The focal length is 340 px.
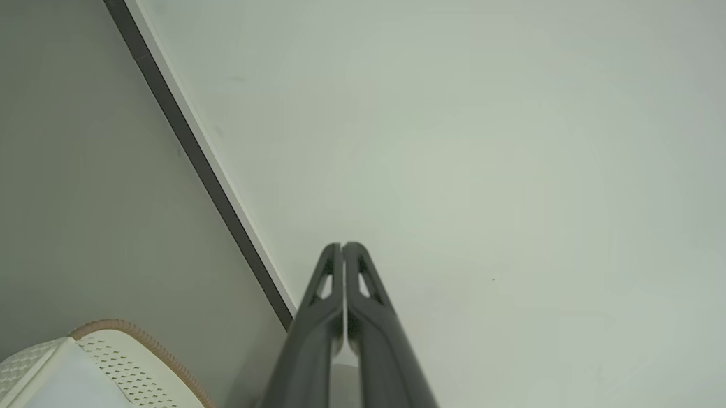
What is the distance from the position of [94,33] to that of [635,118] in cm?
101.8

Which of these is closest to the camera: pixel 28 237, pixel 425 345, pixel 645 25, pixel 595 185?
pixel 28 237

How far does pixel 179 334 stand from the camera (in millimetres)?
613

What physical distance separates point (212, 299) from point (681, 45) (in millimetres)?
1011

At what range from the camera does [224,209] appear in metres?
0.82

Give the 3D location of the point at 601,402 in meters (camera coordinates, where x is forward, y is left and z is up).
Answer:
(1.008, -0.718, -0.598)

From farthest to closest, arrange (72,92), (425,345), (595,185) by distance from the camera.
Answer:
(425,345)
(595,185)
(72,92)

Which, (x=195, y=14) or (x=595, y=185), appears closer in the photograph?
(x=195, y=14)

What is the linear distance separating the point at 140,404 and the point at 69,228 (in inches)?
11.14

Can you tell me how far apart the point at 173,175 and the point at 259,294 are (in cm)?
39.3

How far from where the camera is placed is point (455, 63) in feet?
2.13

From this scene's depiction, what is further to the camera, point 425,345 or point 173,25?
point 425,345

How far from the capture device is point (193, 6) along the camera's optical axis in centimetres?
63.5

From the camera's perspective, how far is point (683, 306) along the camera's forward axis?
835 mm

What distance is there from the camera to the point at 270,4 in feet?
2.05

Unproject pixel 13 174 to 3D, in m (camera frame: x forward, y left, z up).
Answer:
(0.410, 0.470, 0.042)

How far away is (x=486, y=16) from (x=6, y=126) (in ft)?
2.48

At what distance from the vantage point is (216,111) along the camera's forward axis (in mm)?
719

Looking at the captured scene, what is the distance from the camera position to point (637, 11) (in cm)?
59.3

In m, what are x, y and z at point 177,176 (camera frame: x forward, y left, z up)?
(0.717, 0.404, 0.061)

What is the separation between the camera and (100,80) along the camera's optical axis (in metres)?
0.58

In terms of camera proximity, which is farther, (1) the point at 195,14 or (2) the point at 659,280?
(2) the point at 659,280

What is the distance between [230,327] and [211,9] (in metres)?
0.67
